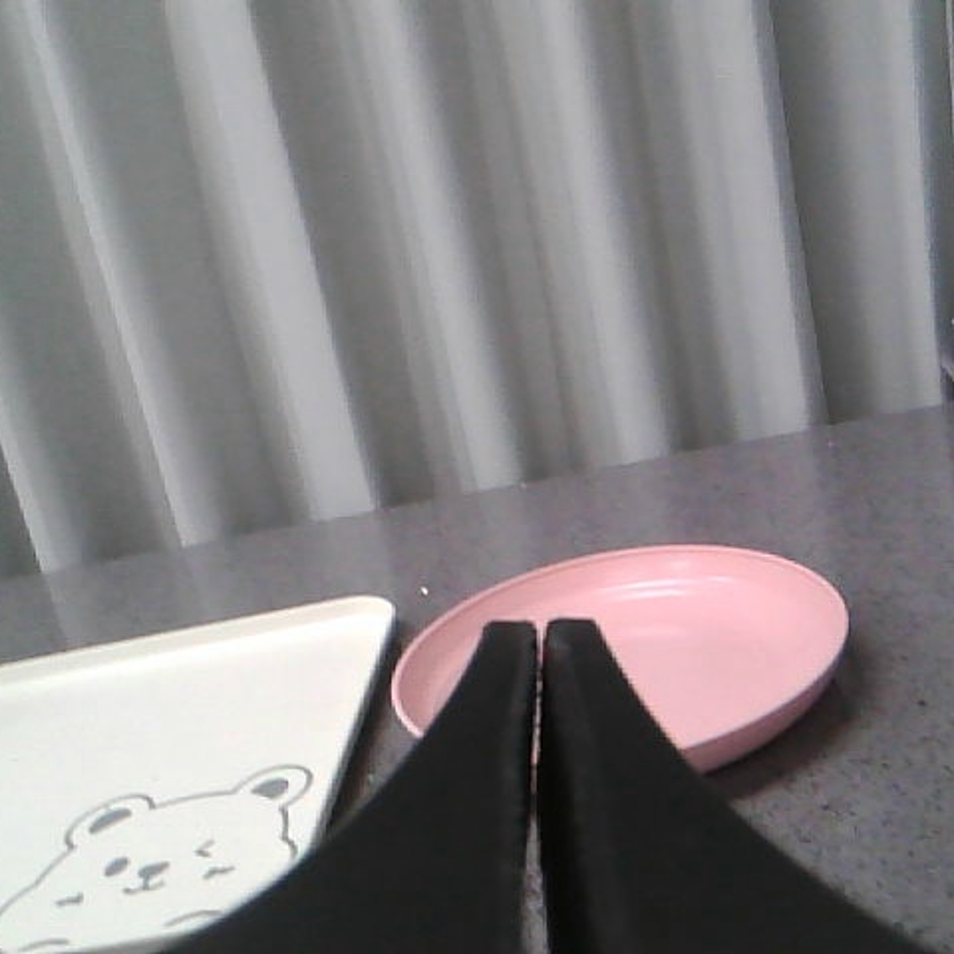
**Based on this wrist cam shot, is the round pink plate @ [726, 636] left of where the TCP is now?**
No

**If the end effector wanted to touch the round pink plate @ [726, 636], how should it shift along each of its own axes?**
86 mm to the right, 169 mm down and 284 mm forward

